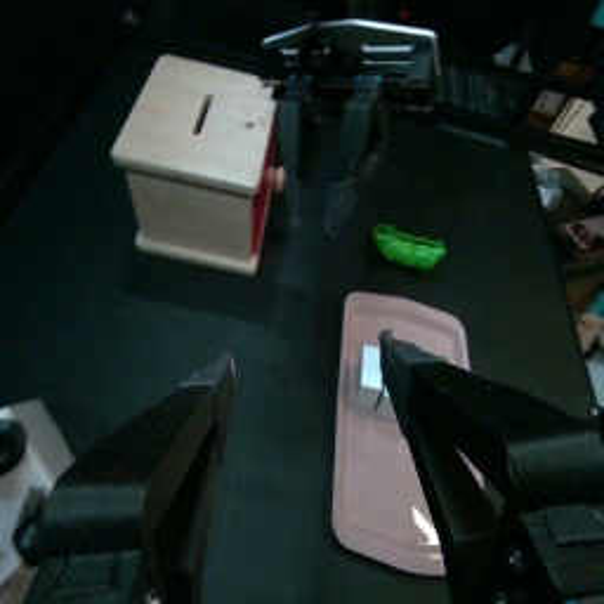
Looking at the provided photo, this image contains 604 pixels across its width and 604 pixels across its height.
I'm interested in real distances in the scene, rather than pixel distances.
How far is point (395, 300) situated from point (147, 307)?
289mm

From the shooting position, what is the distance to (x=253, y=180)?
37.9 cm

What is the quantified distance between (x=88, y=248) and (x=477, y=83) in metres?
0.723

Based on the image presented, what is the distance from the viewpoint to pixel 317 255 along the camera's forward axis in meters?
0.475

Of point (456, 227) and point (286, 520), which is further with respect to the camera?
point (456, 227)

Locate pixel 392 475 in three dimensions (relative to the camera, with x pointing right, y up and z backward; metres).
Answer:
(0.088, -0.126, -0.363)

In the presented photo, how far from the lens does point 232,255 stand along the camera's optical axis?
0.446 metres

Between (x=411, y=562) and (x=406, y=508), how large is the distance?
0.035 metres

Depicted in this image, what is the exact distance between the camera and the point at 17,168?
0.469 metres

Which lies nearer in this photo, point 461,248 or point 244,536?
point 244,536

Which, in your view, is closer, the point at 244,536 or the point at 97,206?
the point at 244,536

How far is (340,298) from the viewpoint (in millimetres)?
453

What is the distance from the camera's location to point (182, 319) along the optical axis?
41.5 centimetres

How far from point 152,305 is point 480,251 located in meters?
0.435

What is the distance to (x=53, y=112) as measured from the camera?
0.528 m

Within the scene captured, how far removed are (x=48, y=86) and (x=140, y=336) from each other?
36.2 centimetres

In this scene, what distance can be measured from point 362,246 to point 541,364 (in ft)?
0.808

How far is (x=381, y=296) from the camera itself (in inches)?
17.73

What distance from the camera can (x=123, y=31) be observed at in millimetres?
643

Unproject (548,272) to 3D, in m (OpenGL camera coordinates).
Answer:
(0.347, 0.034, -0.518)

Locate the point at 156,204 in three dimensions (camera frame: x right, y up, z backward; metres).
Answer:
(-0.163, 0.084, -0.411)
